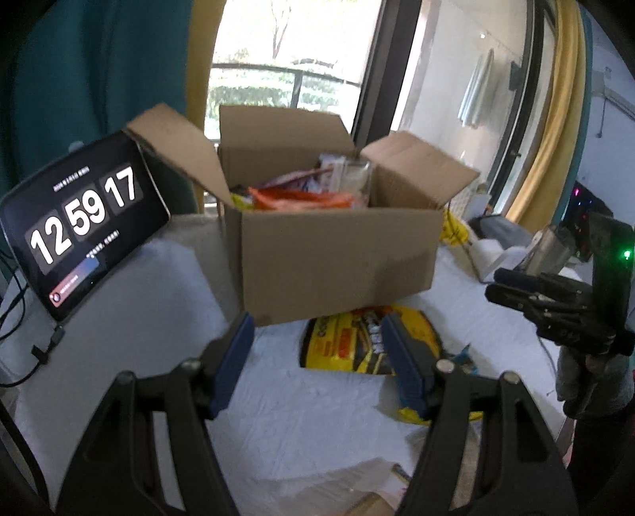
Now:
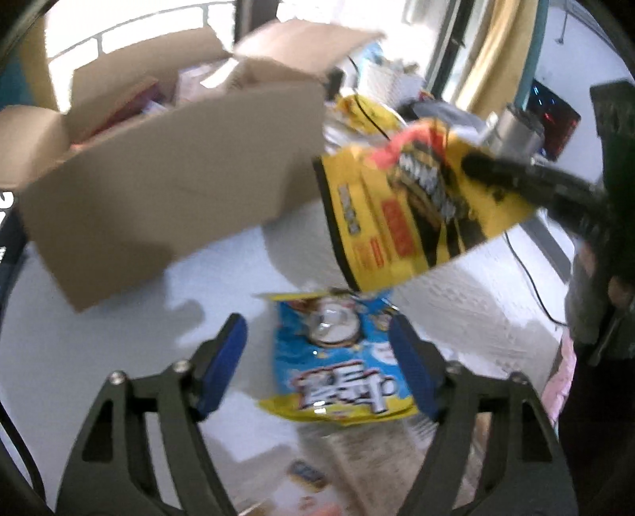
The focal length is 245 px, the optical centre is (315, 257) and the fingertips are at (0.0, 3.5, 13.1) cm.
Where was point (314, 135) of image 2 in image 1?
[433, 249]
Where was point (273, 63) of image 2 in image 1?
[403, 179]
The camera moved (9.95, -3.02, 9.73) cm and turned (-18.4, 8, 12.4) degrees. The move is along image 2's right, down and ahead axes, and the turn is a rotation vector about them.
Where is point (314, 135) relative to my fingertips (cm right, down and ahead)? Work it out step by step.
In image 1: (433, 249)
Lens distortion: too large to triangulate
Depth ≈ 19.6 cm
Right of the camera ≈ 0.0 cm
Down from the camera ≈ -10.7 cm
Offset = (right, down, depth) - fingertips = (0.0, -10.7, 19.6) - (0.0, 3.5, 13.1) = (0.0, -14.2, 6.5) cm
If I closed now, would that point be between the fingertips? no
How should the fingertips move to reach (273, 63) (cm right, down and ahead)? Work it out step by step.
In image 1: (403, 179)
Lens distortion: too large to triangulate
Depth ≈ 20.9 cm
Right of the camera ≈ -4.7 cm
Down from the camera ≈ -22.0 cm
Offset = (right, down, depth) - fingertips = (-4.7, -22.0, 20.9) - (0.0, 3.5, 13.1) = (-4.7, -25.5, 7.8) cm
If I closed now, would that point be between the fingertips? no
